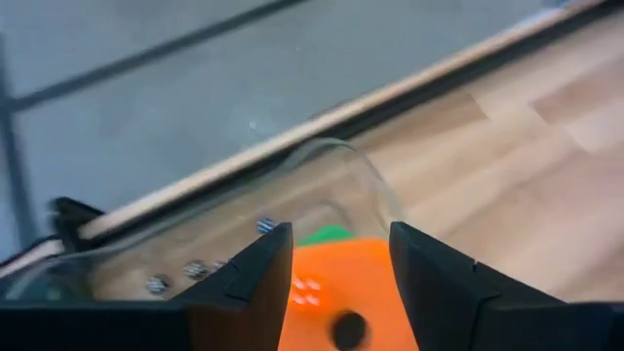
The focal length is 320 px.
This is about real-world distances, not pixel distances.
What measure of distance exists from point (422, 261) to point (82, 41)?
74.98 inches

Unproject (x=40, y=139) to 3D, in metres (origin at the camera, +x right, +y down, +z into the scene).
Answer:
(-1.135, -0.159, 1.291)

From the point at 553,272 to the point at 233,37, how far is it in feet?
4.98

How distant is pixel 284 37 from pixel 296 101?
0.36m

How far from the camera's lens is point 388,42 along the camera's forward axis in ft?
4.77

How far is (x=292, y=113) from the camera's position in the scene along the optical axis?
1329mm

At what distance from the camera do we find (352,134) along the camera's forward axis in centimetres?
34.9

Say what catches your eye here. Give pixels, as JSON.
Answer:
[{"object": "orange-red die", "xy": [335, 292]}]

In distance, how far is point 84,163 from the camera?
4.105 feet

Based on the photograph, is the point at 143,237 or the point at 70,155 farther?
the point at 70,155

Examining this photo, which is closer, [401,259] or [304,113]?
[401,259]

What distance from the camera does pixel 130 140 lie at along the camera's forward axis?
1.28 metres

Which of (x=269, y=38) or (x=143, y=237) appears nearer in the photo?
(x=143, y=237)

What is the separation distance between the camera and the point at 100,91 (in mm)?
1370

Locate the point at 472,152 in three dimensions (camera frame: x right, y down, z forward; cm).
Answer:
(17.4, -2.8, 34.7)

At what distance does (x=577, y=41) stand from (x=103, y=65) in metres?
1.68

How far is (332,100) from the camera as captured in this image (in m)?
1.35

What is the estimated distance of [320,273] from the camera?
15.5 centimetres
